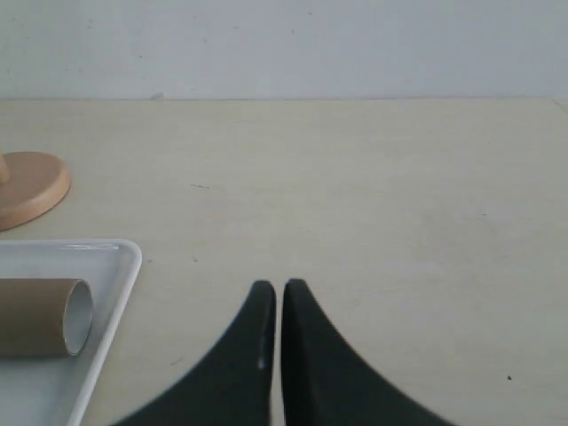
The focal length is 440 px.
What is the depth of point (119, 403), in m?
0.283
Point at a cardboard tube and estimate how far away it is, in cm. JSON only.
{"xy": [46, 314], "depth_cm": 28.6}
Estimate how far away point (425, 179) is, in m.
0.486
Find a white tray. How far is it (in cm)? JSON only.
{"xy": [44, 392], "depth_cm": 28.8}
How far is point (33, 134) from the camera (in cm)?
59.6
